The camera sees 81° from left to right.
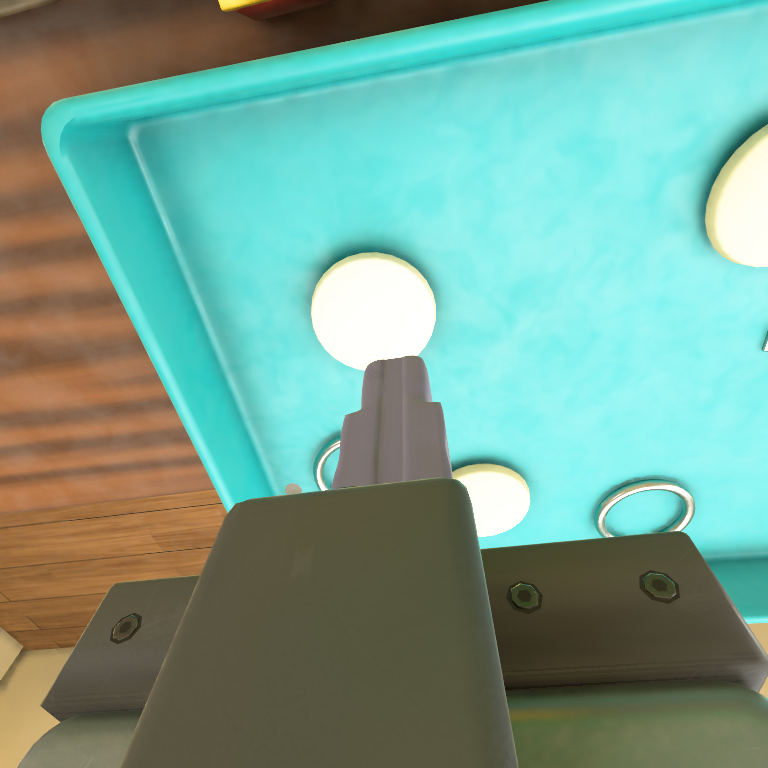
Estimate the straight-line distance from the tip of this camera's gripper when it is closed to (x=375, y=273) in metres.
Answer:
0.214

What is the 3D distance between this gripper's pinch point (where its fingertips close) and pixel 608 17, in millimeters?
222

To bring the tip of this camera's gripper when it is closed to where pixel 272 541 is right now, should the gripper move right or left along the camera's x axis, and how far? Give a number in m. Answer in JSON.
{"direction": "left", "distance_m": 0.019}

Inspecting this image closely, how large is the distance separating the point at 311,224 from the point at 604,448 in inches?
14.34

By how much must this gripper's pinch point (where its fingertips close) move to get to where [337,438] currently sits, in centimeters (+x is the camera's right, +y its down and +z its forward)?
(-5.4, 5.4, 30.8)

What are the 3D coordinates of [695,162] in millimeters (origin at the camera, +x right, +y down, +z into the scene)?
(223, -159, 323)

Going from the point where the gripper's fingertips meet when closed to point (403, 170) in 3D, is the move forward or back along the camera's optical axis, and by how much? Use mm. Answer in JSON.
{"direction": "forward", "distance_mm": 175}

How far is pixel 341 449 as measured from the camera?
4.50 inches

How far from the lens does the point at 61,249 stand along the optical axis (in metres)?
0.387

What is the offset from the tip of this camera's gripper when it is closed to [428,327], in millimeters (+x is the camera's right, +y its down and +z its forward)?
(32, -50, 221)

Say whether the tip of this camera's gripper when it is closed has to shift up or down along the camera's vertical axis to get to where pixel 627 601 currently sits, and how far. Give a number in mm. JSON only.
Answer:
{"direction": "down", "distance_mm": 26}

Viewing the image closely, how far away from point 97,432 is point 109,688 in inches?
20.38

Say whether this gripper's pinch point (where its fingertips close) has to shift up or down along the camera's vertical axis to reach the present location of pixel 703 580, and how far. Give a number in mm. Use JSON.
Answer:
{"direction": "down", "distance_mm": 24}

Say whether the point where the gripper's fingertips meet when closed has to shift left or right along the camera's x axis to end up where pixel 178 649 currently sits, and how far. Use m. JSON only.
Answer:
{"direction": "left", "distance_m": 0.025}

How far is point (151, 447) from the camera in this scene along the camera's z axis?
50.8 centimetres

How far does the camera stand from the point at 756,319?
0.387 metres

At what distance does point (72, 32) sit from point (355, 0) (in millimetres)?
193

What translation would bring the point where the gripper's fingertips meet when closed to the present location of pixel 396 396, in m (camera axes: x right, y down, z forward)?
(-0.002, 0.001, -0.028)

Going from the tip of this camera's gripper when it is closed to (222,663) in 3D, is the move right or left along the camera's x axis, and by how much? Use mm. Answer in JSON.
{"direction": "left", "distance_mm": 20}

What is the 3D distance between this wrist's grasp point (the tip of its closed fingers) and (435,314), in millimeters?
234
